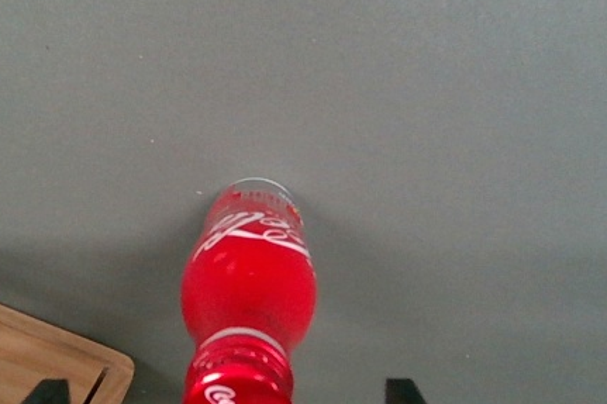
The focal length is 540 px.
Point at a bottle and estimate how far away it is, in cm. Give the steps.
Position in the image: (245, 300)
Opposite edges: (183, 320), (311, 320)
Size in the image = 311 - 183 = 128 px
True size ≈ 4.5 cm
Depth = focal length × true size / size in the image = 540 × 4.5 / 128 = 19.0 cm
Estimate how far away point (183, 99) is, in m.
0.299
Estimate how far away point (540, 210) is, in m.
0.315
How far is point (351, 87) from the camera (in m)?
0.299
